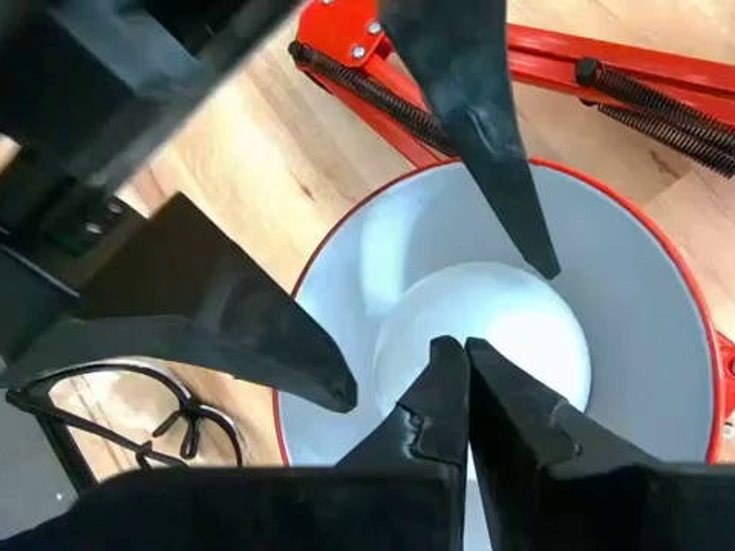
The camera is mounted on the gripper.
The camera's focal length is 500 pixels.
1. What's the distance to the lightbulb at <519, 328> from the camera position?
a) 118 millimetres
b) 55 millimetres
a) 118 millimetres
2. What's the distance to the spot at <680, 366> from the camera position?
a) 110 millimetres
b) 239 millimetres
a) 110 millimetres
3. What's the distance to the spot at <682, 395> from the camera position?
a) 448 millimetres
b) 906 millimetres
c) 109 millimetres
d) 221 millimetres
c) 109 millimetres
